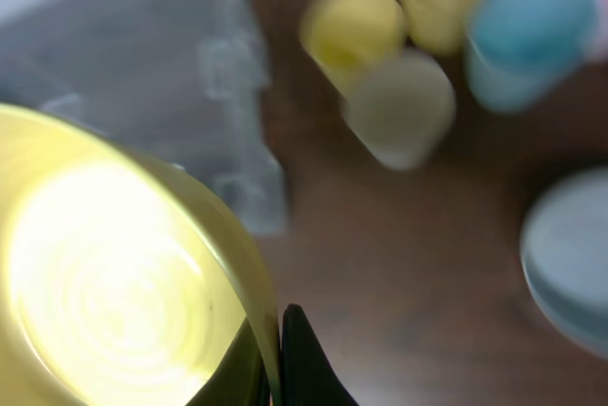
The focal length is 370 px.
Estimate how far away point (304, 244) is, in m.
0.360
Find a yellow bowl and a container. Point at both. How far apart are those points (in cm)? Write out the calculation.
Yellow bowl: pixel (91, 276), depth ≈ 11.5 cm
Container: pixel (580, 227), depth ≈ 28.5 cm
Offset in the image plane ≈ 29.9 cm
Depth offset = 28.5 - 11.5 = 17.0 cm
Straight-line distance = sqrt(offset in the image plane^2 + depth offset^2) = sqrt(29.9^2 + 17.0^2) = 34.4 cm
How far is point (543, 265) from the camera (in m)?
0.289
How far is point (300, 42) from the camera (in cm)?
40.2
